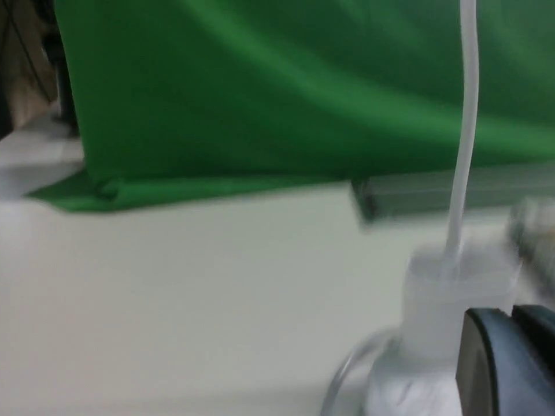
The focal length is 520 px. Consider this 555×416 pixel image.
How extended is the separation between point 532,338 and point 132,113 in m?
0.601

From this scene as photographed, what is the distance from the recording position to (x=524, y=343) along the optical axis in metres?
0.097

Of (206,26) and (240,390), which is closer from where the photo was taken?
(240,390)

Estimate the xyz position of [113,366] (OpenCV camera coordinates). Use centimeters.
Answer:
(-12.7, 12.3, 41.3)

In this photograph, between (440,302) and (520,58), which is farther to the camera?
(520,58)

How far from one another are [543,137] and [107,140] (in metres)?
0.553

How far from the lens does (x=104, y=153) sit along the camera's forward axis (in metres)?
0.669

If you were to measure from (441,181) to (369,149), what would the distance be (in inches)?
3.85

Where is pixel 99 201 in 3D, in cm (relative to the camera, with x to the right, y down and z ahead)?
(-22.9, -0.8, 68.9)

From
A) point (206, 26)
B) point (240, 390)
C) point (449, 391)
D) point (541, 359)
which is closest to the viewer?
point (541, 359)

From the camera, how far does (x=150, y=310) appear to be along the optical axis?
0.472 m

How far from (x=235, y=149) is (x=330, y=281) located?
249 mm

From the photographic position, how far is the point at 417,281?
332mm

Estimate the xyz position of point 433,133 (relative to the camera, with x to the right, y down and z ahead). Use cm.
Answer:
(19.2, -9.2, 63.4)

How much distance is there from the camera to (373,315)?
43.3cm

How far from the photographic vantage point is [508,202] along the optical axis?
1.891 feet

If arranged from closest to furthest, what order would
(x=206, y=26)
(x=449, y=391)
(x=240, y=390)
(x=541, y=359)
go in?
(x=541, y=359) → (x=449, y=391) → (x=240, y=390) → (x=206, y=26)

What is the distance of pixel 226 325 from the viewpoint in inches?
17.42

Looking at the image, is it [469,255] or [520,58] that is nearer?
[469,255]

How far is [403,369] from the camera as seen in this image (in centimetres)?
32.4

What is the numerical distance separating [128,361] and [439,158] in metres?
0.437

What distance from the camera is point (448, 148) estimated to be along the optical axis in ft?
2.112

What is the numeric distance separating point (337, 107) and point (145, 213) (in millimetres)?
267
